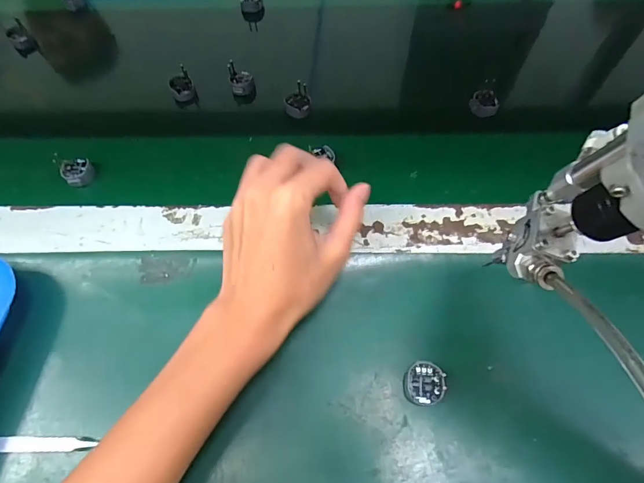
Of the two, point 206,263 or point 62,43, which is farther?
point 62,43

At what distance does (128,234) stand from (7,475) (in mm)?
185

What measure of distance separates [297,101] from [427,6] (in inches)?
14.83

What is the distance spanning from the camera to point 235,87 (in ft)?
1.415

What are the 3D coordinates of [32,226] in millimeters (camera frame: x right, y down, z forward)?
(-255, -13, 346)

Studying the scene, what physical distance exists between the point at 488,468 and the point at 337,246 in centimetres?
17.4

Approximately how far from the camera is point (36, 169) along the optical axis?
39.0 cm

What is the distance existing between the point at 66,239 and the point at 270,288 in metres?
0.215

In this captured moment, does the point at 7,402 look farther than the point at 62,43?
No

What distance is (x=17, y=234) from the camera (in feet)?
1.122

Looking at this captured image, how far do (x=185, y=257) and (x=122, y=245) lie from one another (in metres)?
0.060

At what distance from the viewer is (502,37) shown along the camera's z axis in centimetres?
68.0

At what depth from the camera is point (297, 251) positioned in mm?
250

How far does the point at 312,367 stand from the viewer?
0.291m

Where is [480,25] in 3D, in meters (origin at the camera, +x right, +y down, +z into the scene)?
(0.270, -0.367, 0.669)

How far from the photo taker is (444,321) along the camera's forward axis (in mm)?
304

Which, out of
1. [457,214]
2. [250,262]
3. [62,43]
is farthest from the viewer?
[62,43]

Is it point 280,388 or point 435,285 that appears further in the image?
point 435,285

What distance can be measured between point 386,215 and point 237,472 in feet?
0.739

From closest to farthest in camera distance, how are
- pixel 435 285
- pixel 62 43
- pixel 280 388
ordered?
1. pixel 280 388
2. pixel 435 285
3. pixel 62 43

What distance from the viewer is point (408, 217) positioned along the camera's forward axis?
34.5 cm

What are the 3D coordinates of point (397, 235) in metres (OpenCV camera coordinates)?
(0.065, -0.005, 0.336)

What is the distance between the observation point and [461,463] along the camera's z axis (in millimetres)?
257
